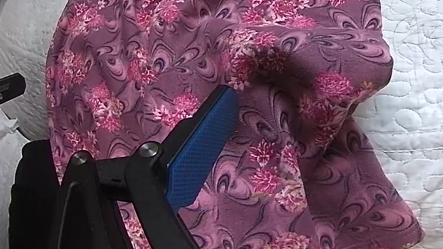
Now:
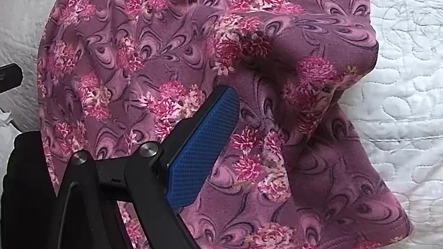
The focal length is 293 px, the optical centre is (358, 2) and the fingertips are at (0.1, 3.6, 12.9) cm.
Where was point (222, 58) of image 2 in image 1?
[238, 73]
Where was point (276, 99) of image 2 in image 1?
[292, 113]
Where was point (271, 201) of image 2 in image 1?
[288, 212]
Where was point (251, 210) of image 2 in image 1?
[269, 220]
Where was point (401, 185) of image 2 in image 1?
[413, 194]
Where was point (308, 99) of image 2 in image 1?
[325, 114]
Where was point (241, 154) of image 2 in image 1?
[258, 167]
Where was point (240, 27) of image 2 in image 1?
[256, 42]
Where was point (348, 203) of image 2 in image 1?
[362, 211]
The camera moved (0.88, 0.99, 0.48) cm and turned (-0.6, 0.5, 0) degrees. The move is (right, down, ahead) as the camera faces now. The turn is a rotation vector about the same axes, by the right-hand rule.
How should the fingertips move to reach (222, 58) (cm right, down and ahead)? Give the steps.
Same point in image 1: (238, 73)
Lens distortion: too large to triangulate
Estimated depth ≈ 20.4 cm
Right of the camera ≈ -10.4 cm
Down from the camera ≈ 4.2 cm
From the fingertips = (right, down, depth) - fingertips = (-10.4, 4.2, 20.4) - (0.1, 3.6, 12.9) = (-10.5, 0.6, 7.5) cm
Between the fingers? no
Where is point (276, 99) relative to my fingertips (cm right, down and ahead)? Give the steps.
Same point in image 1: (292, 113)
Lens distortion: large, but it mostly cancels out here
With the camera's turn undone = (292, 113) rotated by (0.6, -0.5, 0) degrees = (290, 110)
Parallax in x = 290 - 276 = 14 px
Pixels from centre = 290 - 358 = -68 px
Depth = (focal length · move right - pixels from centre · move ahead) / parallax = (293 · 0.88 - (-68) · 0.48) / 14 = (257.84 - (-32.64)) / 14 = 290.48 / 14 = 20.7 cm
Right of the camera ≈ -6.2 cm
Down from the camera ≈ 7.3 cm
From the fingertips = (right, down, depth) - fingertips = (-6.2, 7.3, 20.7) - (0.1, 3.6, 12.9) = (-6.3, 3.7, 7.8) cm
Between the fingers? no
